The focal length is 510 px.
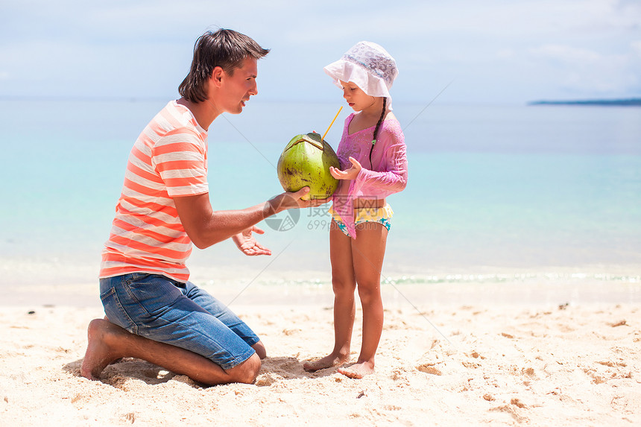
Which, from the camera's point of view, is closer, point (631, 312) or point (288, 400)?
point (288, 400)

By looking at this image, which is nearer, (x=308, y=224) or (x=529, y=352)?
(x=529, y=352)

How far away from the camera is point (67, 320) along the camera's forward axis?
406 centimetres

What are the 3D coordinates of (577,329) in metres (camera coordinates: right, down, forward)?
(1.90, 0.85, 3.76)

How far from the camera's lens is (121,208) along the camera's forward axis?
9.11 ft

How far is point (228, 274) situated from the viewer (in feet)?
19.3

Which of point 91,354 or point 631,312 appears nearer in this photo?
point 91,354

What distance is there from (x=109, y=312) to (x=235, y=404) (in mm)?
881

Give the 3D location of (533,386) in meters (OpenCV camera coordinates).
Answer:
(1.12, 0.91, 2.69)

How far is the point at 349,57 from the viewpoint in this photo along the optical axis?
9.55ft

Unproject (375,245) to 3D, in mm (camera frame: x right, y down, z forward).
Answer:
(311, 182, 2895)

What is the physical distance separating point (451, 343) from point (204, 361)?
168cm

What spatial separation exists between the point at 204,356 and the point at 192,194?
89 centimetres

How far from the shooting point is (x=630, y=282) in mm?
5531

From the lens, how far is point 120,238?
2.74 meters

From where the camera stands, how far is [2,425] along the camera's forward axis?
219 cm

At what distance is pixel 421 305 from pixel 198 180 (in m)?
2.91

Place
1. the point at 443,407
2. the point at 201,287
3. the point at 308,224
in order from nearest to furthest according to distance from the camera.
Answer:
the point at 443,407 < the point at 201,287 < the point at 308,224

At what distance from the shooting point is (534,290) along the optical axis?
5309 millimetres

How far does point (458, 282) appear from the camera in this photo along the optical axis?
220 inches

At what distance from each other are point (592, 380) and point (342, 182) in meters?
1.74

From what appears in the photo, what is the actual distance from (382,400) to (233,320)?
1.19 meters

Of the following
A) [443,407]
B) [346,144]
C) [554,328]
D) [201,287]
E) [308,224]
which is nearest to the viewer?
[443,407]
